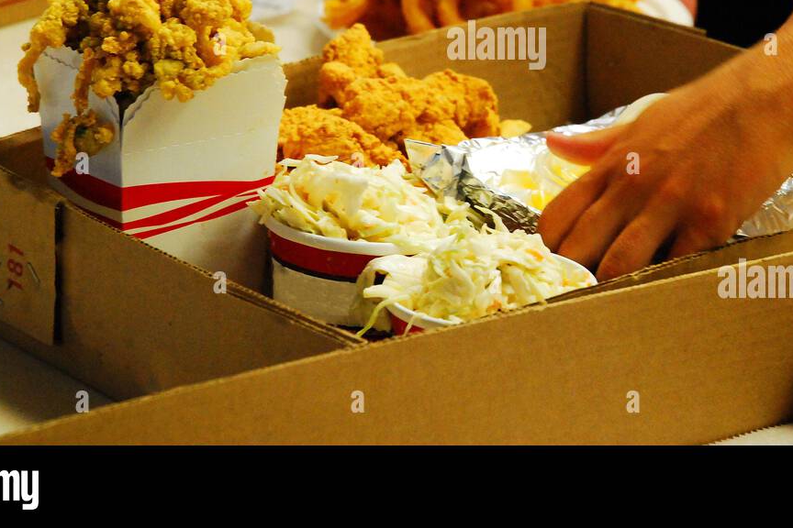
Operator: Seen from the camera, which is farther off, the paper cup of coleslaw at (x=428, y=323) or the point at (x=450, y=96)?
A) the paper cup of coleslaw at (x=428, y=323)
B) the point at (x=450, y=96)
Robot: B) the point at (x=450, y=96)
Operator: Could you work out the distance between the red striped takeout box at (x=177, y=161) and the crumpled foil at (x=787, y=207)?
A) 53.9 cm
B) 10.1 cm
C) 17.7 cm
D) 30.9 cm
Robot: D) 30.9 cm
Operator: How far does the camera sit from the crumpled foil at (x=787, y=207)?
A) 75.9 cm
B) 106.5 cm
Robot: B) 106.5 cm
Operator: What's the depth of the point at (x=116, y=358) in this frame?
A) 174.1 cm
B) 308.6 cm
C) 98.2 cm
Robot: C) 98.2 cm
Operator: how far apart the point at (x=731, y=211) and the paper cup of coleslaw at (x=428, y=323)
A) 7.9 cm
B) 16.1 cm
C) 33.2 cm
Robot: B) 16.1 cm
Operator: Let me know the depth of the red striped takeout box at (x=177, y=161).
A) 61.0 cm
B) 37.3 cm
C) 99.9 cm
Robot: C) 99.9 cm
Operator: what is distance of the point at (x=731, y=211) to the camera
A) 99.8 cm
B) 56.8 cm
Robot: A) 99.8 cm
